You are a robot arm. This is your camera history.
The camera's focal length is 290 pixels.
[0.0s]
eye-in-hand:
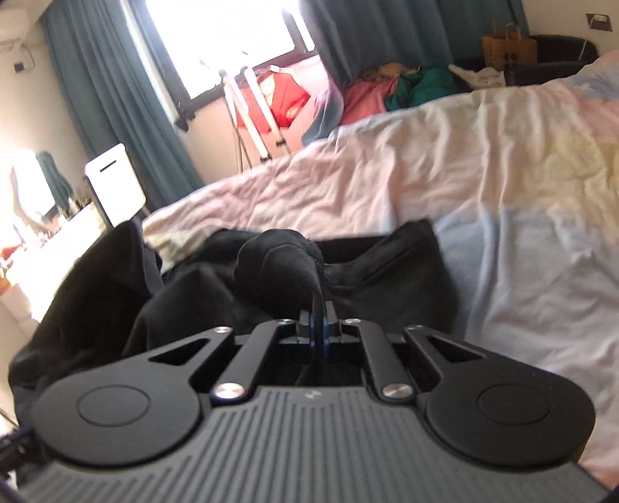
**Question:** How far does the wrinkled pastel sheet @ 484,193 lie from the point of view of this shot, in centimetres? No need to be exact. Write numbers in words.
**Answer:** thirty centimetres

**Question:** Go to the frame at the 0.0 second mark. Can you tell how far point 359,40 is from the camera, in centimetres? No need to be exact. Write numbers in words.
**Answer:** one hundred twenty-four centimetres

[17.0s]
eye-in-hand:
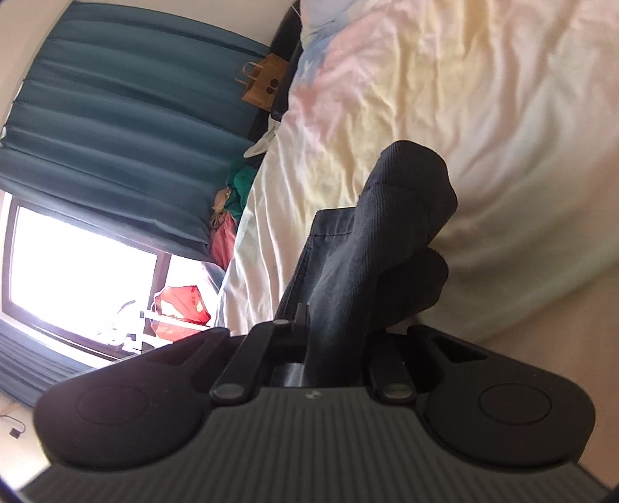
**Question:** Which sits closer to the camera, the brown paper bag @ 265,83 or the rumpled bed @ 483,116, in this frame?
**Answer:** the rumpled bed

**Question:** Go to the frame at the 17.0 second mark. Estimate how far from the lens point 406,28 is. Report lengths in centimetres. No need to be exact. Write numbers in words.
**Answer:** twenty-seven centimetres

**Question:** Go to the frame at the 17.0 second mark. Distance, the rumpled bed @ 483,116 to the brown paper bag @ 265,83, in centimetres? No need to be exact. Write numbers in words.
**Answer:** one hundred forty-seven centimetres

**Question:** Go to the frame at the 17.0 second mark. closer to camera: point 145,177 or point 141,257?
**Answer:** point 145,177

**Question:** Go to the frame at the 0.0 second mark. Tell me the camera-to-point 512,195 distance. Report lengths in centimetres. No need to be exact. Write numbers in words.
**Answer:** twenty-eight centimetres

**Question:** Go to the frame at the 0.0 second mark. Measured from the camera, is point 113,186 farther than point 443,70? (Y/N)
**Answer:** Y

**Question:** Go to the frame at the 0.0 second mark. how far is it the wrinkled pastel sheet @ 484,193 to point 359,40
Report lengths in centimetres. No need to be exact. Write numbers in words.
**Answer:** one hundred thirty-six centimetres

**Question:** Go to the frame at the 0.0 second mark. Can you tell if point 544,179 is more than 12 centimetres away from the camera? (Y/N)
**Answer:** Y

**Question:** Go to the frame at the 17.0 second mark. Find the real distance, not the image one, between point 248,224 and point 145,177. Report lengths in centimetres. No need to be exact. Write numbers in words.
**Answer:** one hundred seventeen centimetres

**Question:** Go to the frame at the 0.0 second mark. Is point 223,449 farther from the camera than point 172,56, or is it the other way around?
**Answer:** point 172,56

